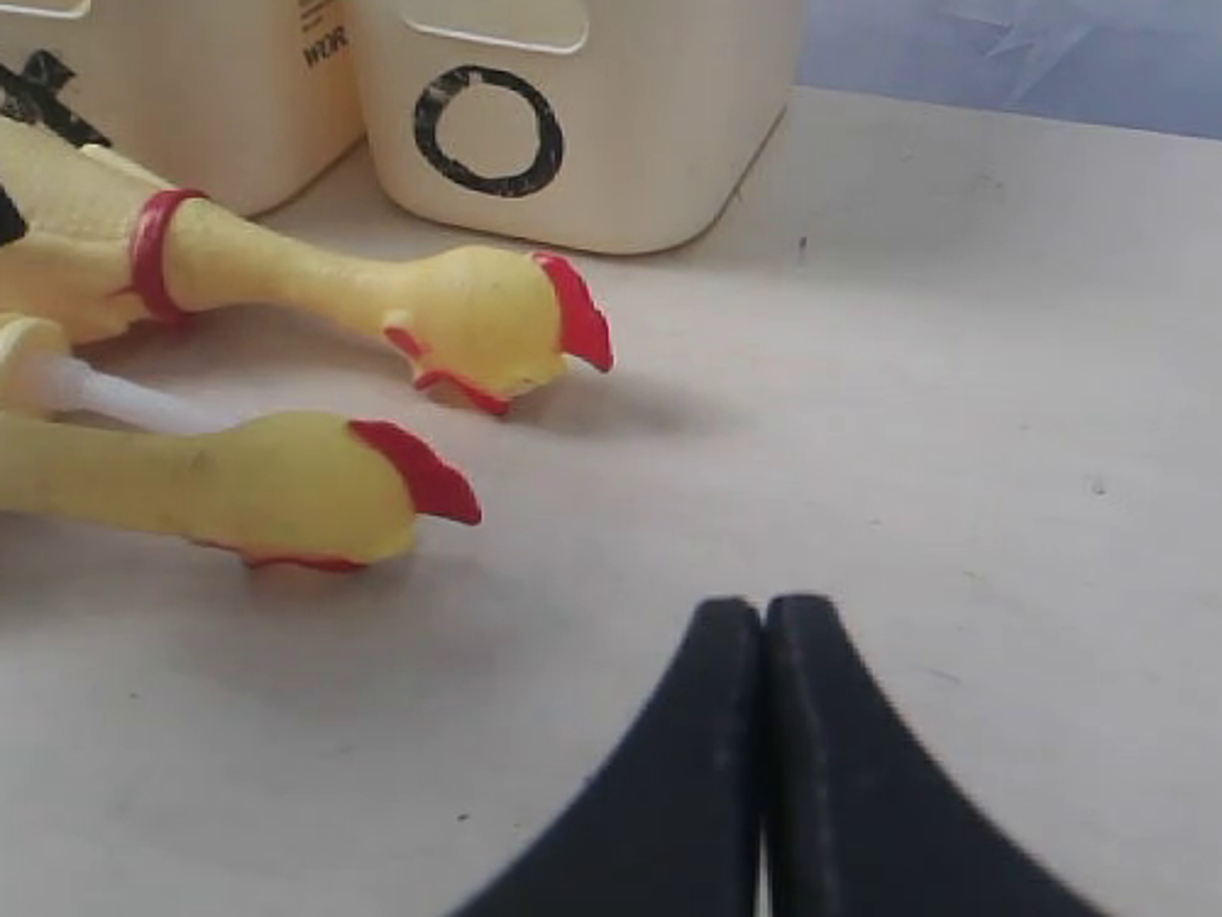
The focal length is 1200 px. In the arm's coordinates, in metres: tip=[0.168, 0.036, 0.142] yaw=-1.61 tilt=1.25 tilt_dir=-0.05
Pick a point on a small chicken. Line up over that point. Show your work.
Small chicken: pixel (123, 248)
Going straight down, the gripper lands: below the picture
Offset right in the picture ≈ -0.209 m
Offset up in the picture ≈ 0.274 m
Picture right, in the arm's axes = (cos(yaw), sin(yaw)) = (cos(-1.61), sin(-1.61)) = (-0.039, -0.999)
Picture up, in the arm's axes = (-sin(yaw), cos(yaw)) = (0.999, -0.039)
Move = offset right · picture right + offset up · picture up = -0.209 · (-0.039, -0.999) + 0.274 · (0.999, -0.039) = (0.282, 0.198) m
Goal = tip + move = (0.168, 0.036) + (0.282, 0.198) = (0.450, 0.234) m
Distance to move = √(0.282² + 0.198²) = 0.345 m
Lined up before moving (within 0.02 m)? 0.345 ≥ 0.02, so no
